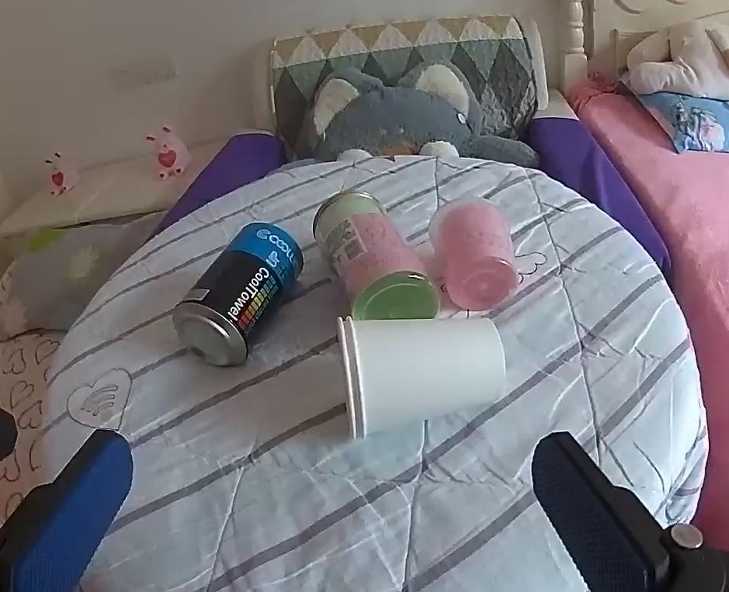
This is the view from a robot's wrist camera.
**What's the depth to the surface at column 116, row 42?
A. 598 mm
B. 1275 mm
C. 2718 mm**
B

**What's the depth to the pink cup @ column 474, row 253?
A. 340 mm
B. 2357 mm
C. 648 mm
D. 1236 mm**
A

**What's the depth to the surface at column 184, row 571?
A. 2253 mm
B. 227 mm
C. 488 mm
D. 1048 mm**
B

